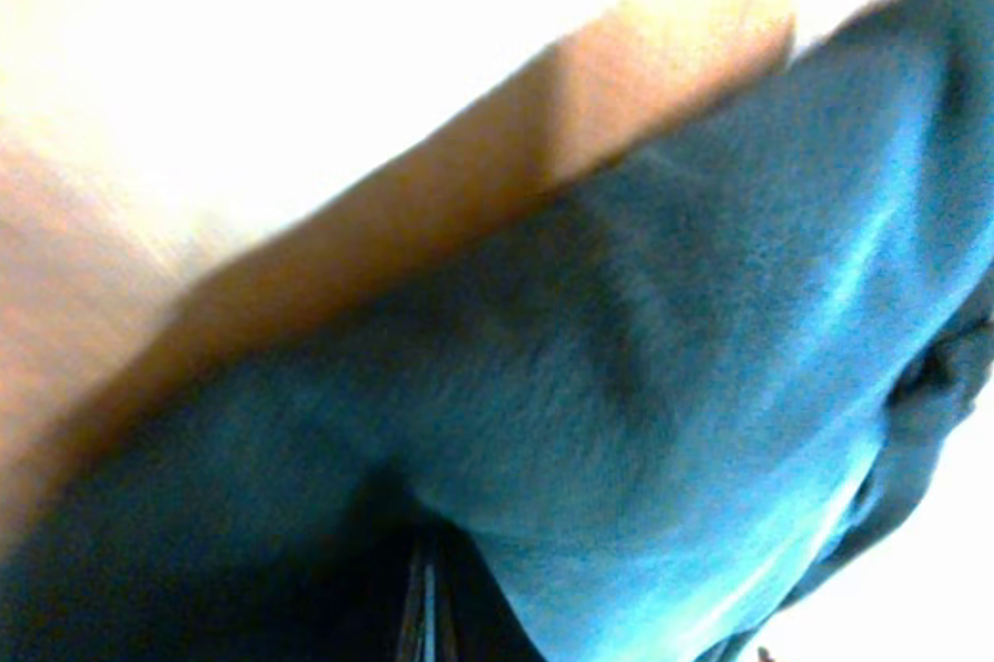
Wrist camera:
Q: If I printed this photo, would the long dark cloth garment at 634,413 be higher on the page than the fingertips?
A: Yes
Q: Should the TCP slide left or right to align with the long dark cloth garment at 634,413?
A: Right
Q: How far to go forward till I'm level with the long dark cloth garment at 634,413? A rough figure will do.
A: 1 in
